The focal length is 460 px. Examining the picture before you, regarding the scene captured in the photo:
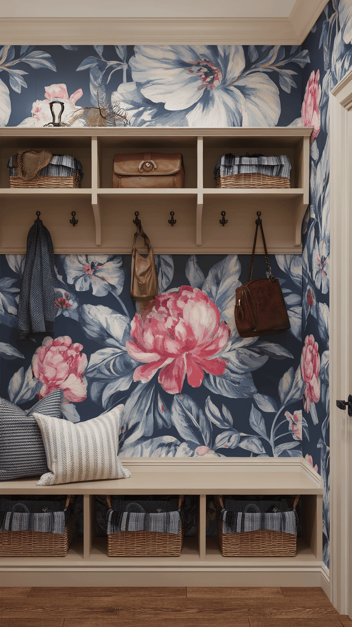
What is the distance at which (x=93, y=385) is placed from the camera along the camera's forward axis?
8.11ft

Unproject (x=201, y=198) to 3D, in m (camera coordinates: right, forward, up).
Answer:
(0.12, 2.25, 0.57)

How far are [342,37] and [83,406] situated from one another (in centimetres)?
211

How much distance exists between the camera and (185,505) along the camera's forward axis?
240cm

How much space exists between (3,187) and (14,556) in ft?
6.14

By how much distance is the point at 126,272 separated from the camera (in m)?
2.48

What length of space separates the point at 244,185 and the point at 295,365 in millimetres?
990

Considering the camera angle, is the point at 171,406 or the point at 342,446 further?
the point at 171,406

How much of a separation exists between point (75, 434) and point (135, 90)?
71.8 inches

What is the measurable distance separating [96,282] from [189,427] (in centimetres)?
93

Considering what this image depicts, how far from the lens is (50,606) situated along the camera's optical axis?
6.46ft

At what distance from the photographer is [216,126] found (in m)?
2.49

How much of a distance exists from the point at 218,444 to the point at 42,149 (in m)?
1.84

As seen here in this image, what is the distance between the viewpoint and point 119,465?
2.24 m

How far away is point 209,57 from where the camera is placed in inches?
97.3

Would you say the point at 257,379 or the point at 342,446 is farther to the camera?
the point at 257,379

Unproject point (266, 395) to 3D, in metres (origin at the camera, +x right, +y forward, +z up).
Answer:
(0.49, 2.48, -0.44)

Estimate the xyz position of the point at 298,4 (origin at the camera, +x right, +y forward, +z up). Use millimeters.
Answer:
(589, 2203, 1491)

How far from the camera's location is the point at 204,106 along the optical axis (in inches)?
97.3

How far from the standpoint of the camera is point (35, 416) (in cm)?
219

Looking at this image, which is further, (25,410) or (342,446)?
(25,410)
